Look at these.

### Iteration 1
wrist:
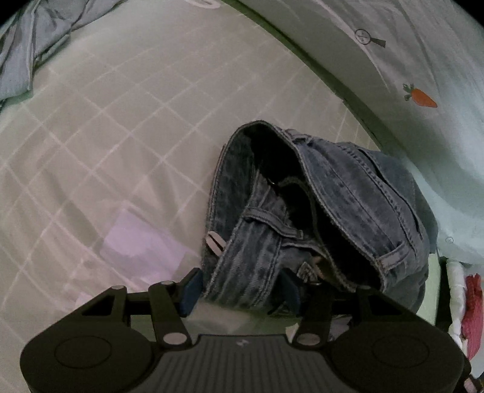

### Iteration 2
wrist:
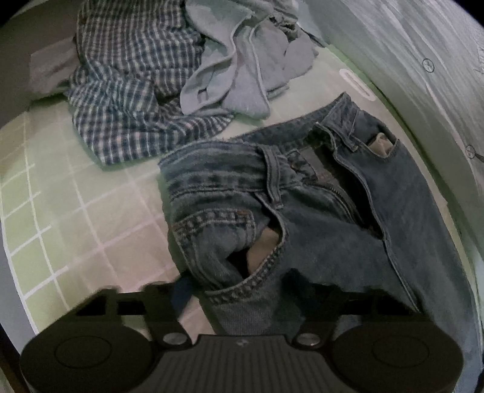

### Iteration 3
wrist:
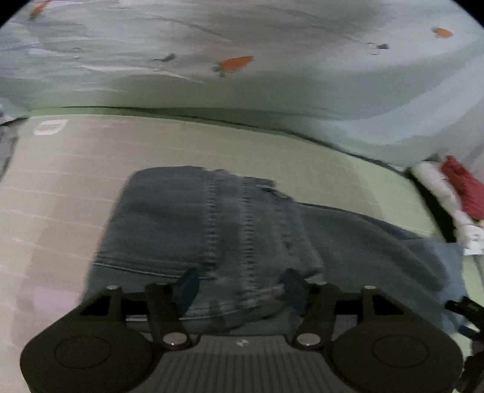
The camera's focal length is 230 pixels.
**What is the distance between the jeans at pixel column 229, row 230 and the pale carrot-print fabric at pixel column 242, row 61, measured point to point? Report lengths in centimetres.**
30.9 centimetres

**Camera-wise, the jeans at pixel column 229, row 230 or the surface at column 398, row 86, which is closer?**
the jeans at pixel column 229, row 230

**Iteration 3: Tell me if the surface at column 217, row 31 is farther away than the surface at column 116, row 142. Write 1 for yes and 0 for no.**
0

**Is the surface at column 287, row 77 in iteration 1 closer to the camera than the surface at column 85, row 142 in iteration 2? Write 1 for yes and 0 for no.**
0

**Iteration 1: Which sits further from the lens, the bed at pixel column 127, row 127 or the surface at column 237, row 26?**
the surface at column 237, row 26

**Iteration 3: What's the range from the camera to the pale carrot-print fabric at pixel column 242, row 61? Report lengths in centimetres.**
32.7 centimetres

